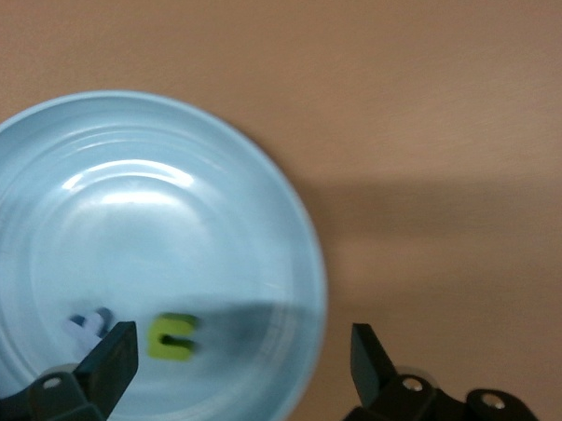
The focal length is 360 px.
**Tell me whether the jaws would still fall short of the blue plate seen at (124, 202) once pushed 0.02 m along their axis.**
yep

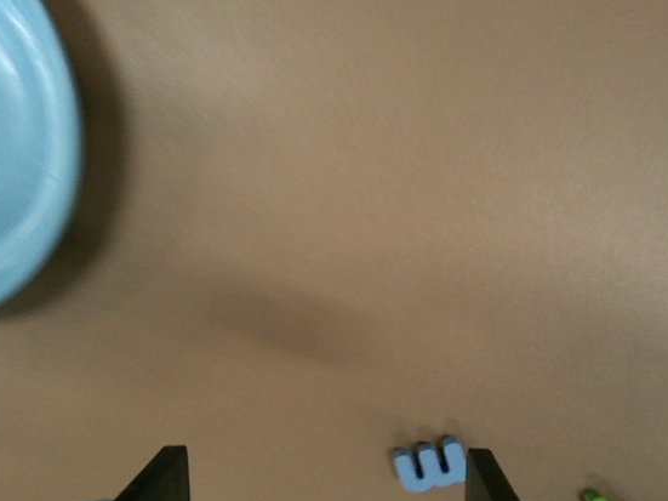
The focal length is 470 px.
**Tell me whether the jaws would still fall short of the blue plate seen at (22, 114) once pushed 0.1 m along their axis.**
nope

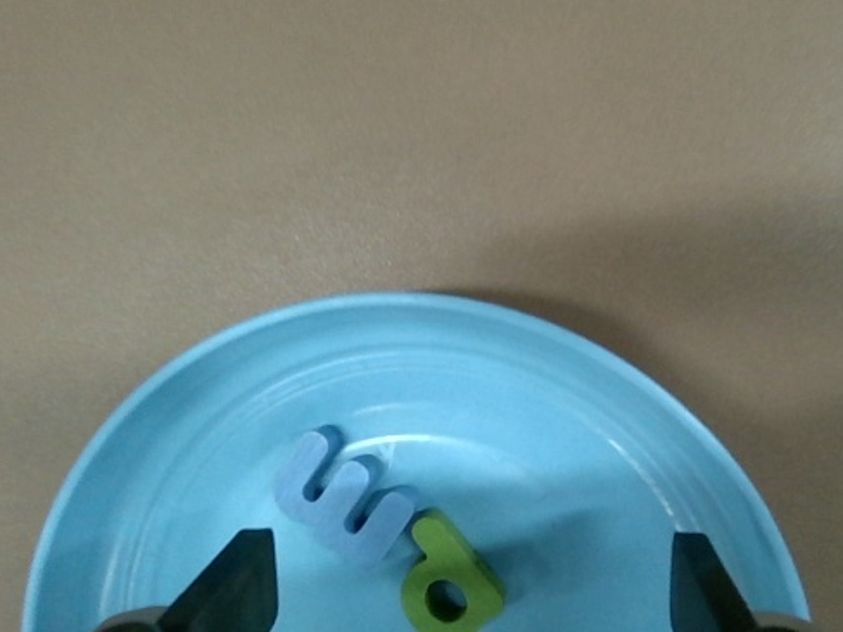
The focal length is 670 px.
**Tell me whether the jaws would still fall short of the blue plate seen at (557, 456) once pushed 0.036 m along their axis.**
nope

